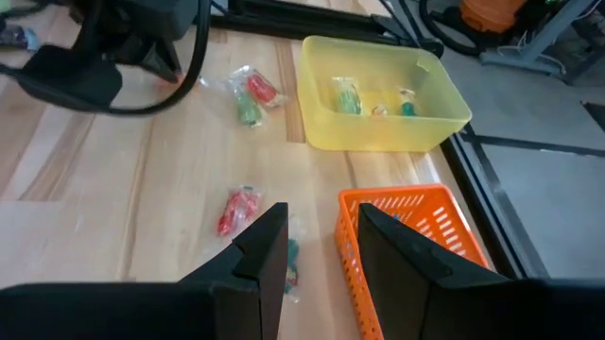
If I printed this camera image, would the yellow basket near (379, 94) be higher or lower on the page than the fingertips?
higher

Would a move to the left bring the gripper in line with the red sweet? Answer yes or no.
yes

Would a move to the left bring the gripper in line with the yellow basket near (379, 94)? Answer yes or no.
no

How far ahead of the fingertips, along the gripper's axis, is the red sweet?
150 mm

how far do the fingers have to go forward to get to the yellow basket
349 mm

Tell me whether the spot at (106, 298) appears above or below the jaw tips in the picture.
below

